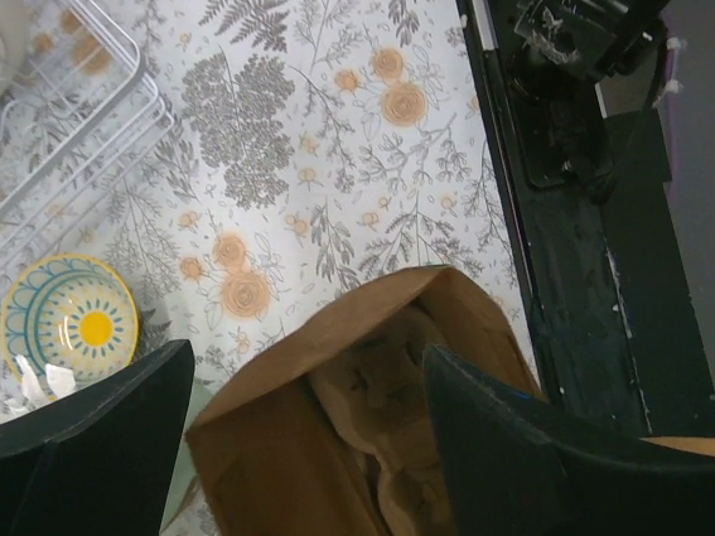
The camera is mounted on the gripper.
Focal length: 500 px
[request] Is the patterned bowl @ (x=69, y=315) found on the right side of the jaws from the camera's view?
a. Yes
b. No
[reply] b. No
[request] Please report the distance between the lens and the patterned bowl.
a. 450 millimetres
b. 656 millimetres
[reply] a. 450 millimetres
